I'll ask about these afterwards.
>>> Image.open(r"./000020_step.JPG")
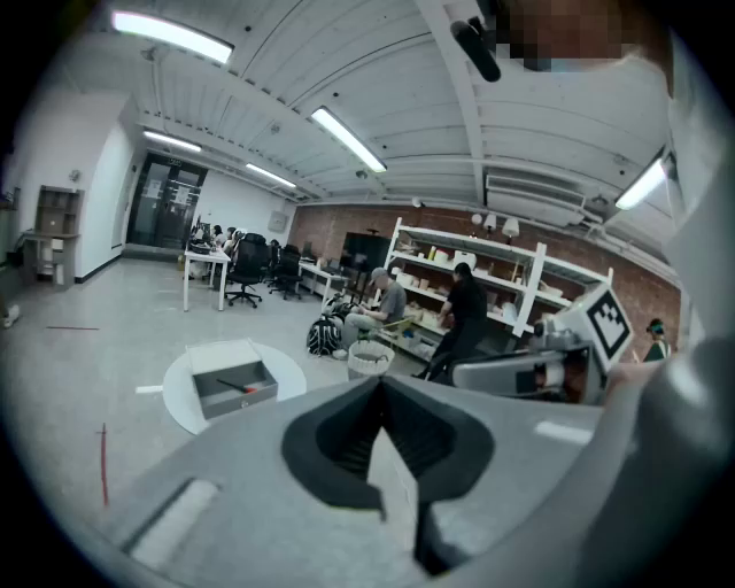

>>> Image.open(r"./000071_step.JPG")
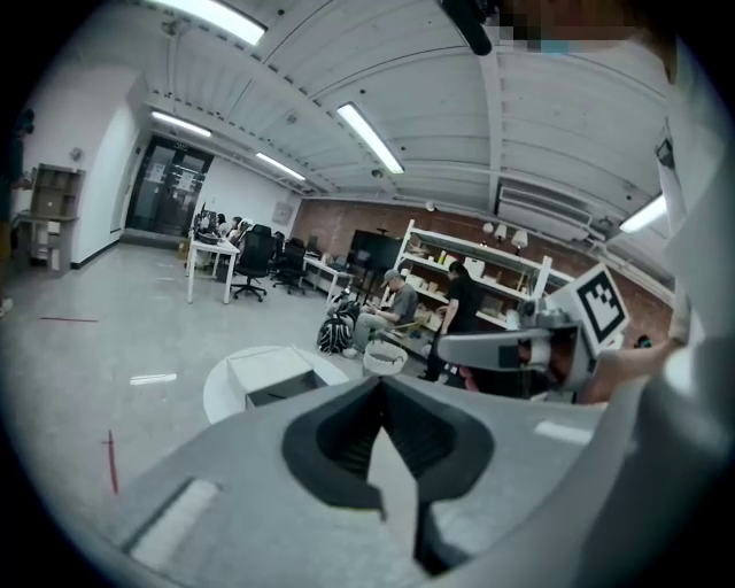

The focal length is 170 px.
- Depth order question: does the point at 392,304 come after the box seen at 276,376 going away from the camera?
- Yep
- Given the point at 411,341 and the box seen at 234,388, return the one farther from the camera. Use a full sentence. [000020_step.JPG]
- For the point at 411,341 versus the box seen at 234,388, the deeper object is the point at 411,341.
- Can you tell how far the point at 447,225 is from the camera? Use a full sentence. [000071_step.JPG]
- From the lens, the point at 447,225 is about 10.0 ft away.
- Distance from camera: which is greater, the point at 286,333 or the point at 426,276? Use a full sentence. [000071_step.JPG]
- Of the point at 286,333 and the point at 426,276, the one sitting further away is the point at 426,276.
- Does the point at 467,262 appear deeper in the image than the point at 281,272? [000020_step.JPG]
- Nope
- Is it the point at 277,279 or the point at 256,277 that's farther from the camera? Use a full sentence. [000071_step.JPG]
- Given the point at 277,279 and the point at 256,277, the farther one from the lens is the point at 277,279.
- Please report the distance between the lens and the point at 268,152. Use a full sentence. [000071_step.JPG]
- In camera coordinates, the point at 268,152 has a depth of 9.2 ft.
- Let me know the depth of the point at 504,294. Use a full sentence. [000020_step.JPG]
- The estimated depth of the point at 504,294 from the camera is 7.5 ft.
